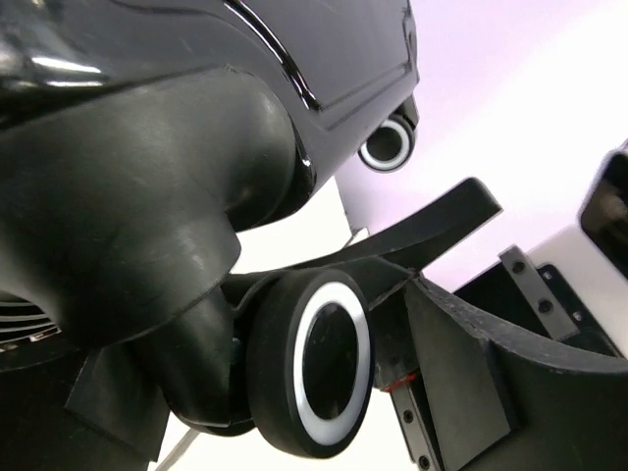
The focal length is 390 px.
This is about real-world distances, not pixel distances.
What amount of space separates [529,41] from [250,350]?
61.7 centimetres

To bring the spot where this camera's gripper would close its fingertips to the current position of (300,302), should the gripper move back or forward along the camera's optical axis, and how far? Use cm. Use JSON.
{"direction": "back", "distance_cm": 4.5}

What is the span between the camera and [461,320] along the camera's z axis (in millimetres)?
97

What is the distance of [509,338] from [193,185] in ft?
0.247

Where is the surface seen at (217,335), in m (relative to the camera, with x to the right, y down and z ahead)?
(-0.023, 0.024, 0.093)

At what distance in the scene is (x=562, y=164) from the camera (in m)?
0.574

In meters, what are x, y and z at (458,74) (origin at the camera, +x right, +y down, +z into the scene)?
(0.224, -0.250, 0.580)

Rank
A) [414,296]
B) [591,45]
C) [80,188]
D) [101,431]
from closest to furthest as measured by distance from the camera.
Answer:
[80,188]
[101,431]
[414,296]
[591,45]

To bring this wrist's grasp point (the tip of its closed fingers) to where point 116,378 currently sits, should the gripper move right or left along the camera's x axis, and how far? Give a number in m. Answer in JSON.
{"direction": "left", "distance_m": 0.041}

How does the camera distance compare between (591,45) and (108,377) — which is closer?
(108,377)

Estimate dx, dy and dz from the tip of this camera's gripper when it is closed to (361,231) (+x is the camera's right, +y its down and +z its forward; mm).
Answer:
(100, -30, 595)

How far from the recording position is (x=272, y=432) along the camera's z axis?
3.80 inches

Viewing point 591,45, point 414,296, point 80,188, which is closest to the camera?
point 80,188

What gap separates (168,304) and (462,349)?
2.79 inches

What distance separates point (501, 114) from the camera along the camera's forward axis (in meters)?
0.579

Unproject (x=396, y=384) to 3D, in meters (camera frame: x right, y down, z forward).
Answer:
(0.041, 0.070, 0.183)

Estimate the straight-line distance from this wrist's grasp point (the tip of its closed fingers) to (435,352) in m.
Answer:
0.058

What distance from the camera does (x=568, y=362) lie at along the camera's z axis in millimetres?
64

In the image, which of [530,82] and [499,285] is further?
[530,82]

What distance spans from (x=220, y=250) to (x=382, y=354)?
129 mm

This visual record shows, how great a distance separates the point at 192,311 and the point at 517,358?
6.8 centimetres

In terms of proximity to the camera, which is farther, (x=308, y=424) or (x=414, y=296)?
(x=414, y=296)

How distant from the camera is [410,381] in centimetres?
18.3

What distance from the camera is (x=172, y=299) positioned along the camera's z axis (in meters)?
0.073

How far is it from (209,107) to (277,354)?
61mm

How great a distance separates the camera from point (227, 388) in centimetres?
9.7

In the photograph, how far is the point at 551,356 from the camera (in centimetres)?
7.0
